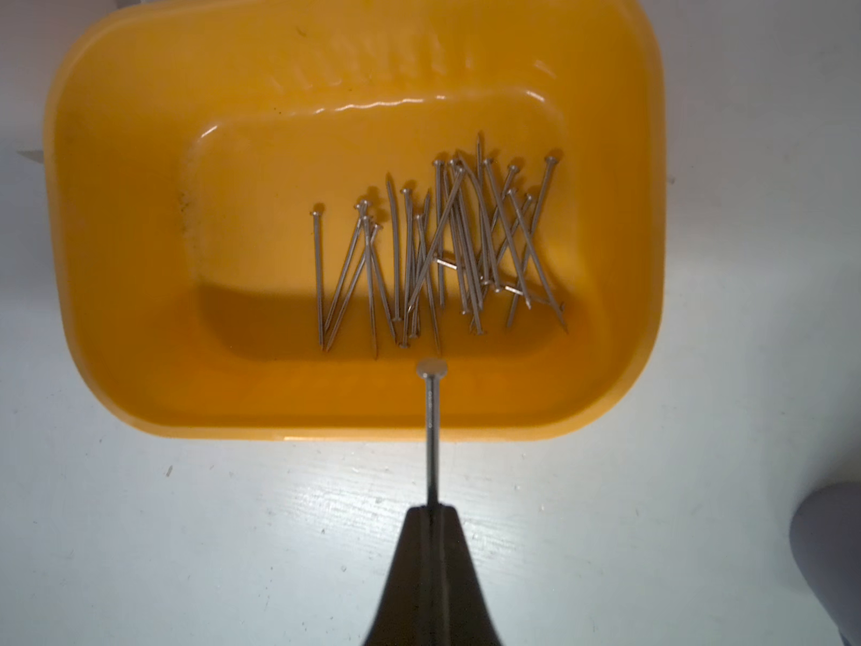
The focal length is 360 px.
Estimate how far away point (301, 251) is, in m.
0.207
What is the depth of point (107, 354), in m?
0.163
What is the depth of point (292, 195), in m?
0.204
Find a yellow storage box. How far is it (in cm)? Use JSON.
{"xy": [147, 234], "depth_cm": 18.7}
